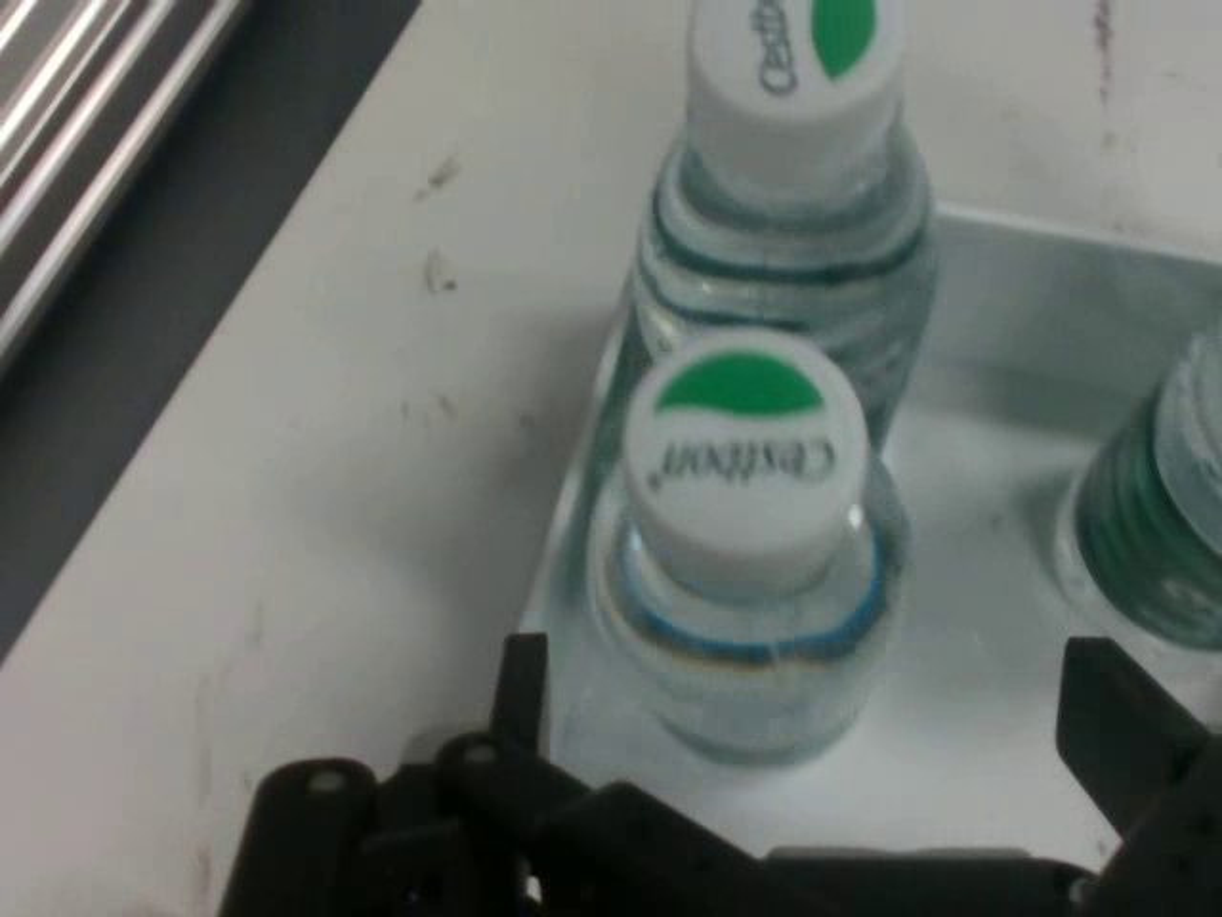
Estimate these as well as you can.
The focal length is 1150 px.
How far off is the tray at column 1058, row 325 from whoever took this picture? I need it in cm.
approx. 30.7 centimetres
the cap at column 745, row 438 how wide
I need it in cm.
approx. 3.1 centimetres
What's the camera depth reading for the cap at column 745, row 438? I need it in cm.
approx. 14.9 centimetres
